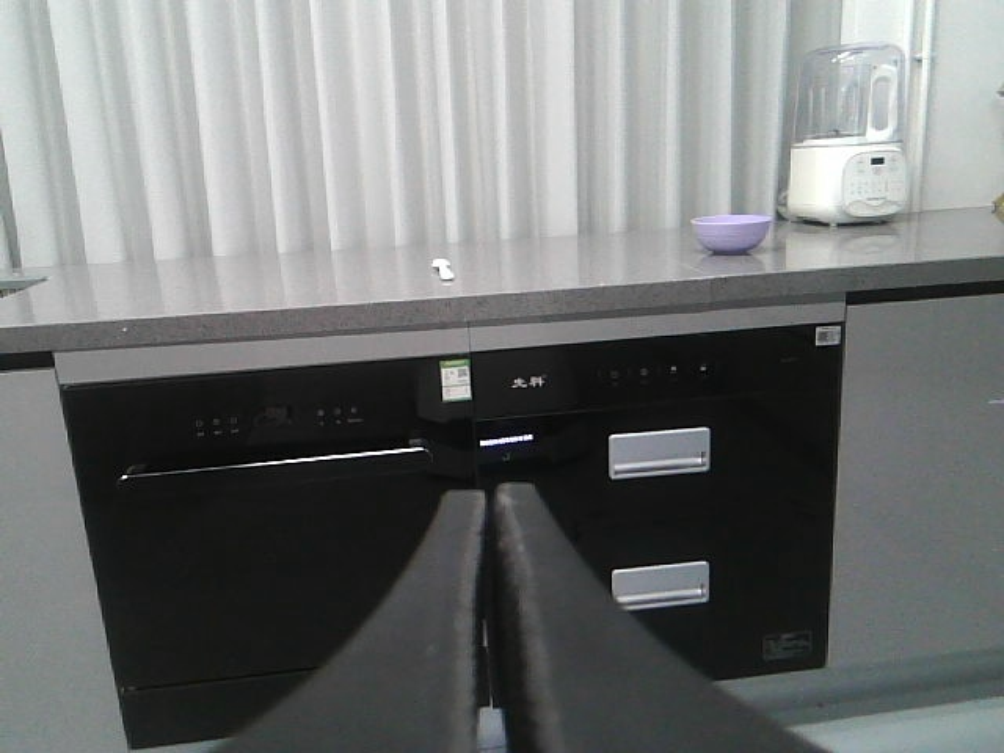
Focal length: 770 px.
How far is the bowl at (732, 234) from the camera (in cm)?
128.0
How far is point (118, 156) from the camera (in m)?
1.669
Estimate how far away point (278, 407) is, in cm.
114.0
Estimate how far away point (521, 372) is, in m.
1.170
